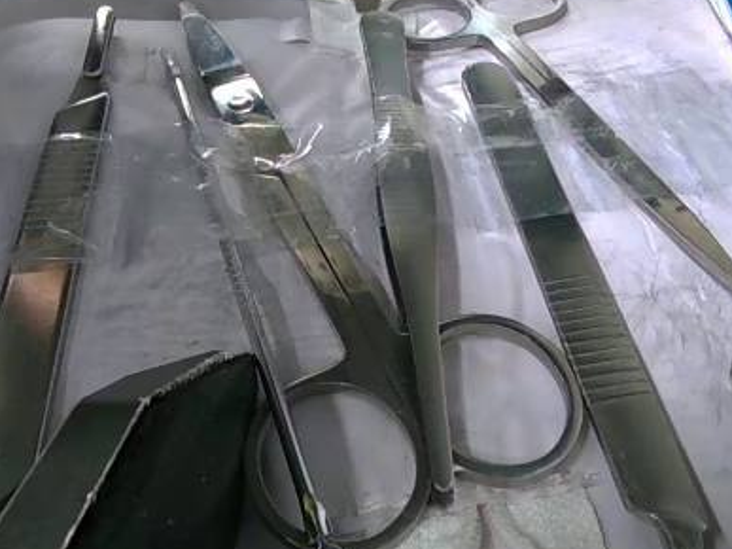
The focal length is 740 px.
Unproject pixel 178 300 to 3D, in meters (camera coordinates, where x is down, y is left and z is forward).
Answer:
(0.004, 0.029, 0.117)

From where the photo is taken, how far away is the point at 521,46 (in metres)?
0.172

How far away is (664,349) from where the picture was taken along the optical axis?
11.1cm

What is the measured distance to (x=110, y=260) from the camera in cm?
12.2

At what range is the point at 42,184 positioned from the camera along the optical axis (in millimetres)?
132

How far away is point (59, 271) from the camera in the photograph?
0.389 feet

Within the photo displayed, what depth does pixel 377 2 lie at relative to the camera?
187 millimetres

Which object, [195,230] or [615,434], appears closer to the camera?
[615,434]

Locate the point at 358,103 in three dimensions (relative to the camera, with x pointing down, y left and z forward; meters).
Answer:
(-0.034, 0.001, 0.154)

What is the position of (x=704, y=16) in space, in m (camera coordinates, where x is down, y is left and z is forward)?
(-0.063, -0.083, 0.180)

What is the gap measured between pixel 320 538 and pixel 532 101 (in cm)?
10.4

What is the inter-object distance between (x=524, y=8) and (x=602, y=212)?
78 mm

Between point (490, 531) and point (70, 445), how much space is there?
52 millimetres

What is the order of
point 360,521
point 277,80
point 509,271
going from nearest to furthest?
point 360,521 → point 509,271 → point 277,80

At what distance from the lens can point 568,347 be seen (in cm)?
11.1

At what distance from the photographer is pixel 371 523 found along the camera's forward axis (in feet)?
0.304

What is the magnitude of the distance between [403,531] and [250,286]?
0.046 meters

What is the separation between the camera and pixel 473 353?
0.367ft

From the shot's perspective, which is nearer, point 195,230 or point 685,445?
point 685,445

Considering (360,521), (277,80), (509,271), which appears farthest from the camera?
(277,80)

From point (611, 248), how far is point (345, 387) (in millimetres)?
53

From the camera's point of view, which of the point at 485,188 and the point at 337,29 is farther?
the point at 337,29

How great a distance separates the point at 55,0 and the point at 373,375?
4.88 inches
